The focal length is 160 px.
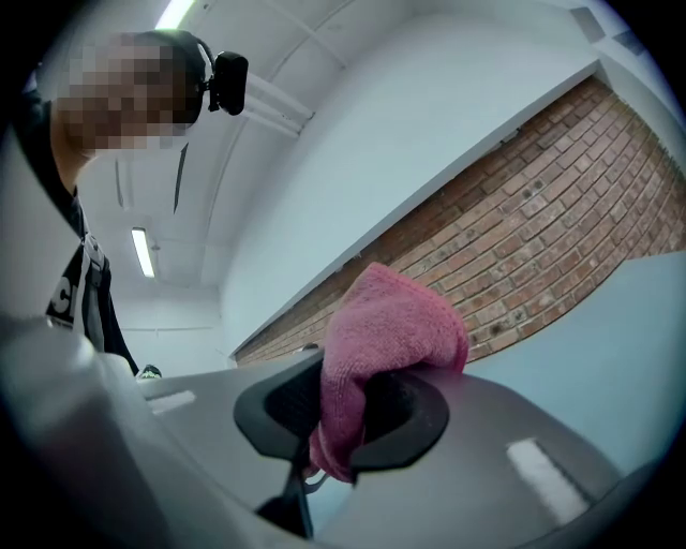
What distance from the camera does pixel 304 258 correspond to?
3.225 feet

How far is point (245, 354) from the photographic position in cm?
230.6

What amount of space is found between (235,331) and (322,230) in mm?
2404

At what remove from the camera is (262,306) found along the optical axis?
55.91 inches

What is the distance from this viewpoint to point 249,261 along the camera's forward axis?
5.772ft

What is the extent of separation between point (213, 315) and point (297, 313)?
3463mm

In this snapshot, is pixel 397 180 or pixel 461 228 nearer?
pixel 461 228

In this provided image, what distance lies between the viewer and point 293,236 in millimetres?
1101

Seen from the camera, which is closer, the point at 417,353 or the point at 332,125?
the point at 417,353

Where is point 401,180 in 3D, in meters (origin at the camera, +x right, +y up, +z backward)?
(0.225, 0.370, -0.591)

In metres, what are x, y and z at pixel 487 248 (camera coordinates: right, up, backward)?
(0.523, 0.086, -0.486)

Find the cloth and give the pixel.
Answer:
(381, 349)

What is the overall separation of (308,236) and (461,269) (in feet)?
2.74

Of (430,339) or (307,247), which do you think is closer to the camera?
(430,339)

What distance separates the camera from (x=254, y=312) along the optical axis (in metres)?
1.57

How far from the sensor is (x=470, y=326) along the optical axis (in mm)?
506

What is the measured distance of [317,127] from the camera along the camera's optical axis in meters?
1.08

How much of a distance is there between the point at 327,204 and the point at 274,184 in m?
0.99
